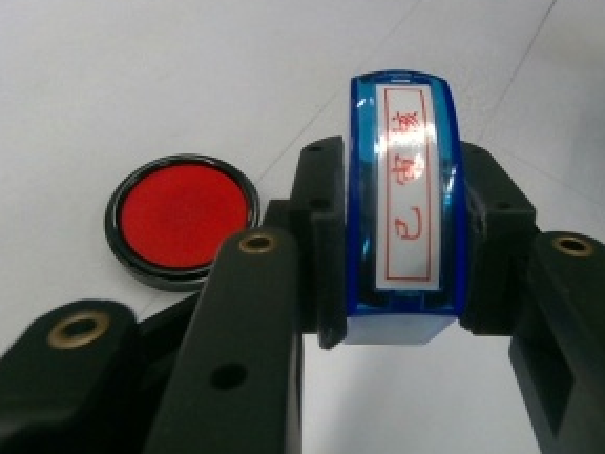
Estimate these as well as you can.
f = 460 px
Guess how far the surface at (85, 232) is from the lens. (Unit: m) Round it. ~0.22 m
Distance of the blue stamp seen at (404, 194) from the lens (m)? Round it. ~0.09 m
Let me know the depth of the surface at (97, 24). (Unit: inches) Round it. ~12 in
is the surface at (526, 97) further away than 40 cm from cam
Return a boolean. false
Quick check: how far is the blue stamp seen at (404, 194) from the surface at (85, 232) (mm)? ~182 mm
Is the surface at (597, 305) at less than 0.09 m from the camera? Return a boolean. true
